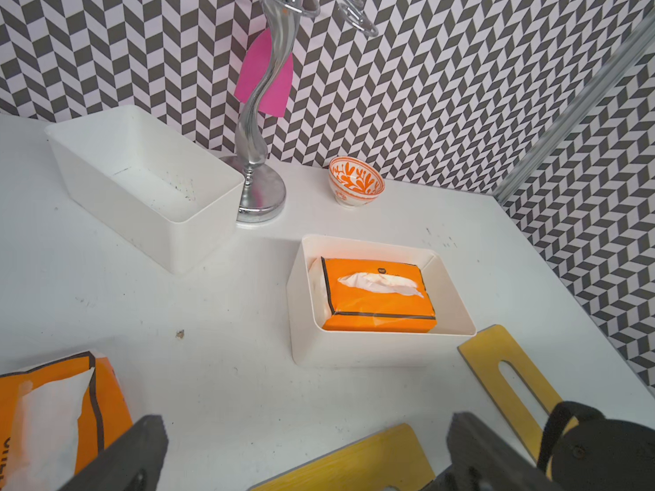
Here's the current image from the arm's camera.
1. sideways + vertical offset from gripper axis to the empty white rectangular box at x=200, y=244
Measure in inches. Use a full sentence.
Aligning the claw with the empty white rectangular box at x=200, y=244 in the tool frame takes 4.9 inches left and 3.3 inches down.
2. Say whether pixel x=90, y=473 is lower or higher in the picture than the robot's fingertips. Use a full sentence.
In the picture, pixel x=90, y=473 appears lower than the robot's fingertips.
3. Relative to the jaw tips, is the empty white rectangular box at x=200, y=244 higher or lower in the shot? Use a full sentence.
In the shot, the empty white rectangular box at x=200, y=244 appears higher than the jaw tips.
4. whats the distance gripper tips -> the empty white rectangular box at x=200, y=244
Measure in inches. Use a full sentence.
The straight-line distance between the gripper tips and the empty white rectangular box at x=200, y=244 is 13.3 inches.
